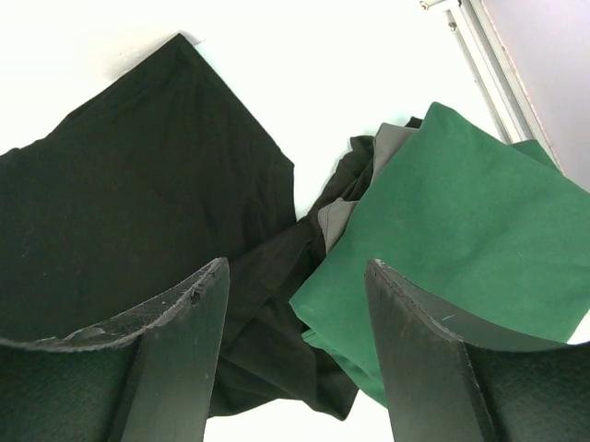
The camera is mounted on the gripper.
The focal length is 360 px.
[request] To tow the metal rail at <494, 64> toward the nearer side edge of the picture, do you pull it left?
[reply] no
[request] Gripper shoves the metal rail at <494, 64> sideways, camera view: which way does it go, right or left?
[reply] right
